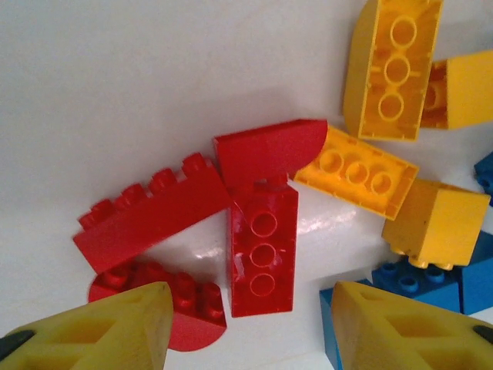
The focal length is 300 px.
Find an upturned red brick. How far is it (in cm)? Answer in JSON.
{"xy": [262, 250], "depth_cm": 14.7}
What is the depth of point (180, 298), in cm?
13.9
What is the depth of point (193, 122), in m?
0.148
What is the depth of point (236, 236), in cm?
14.1
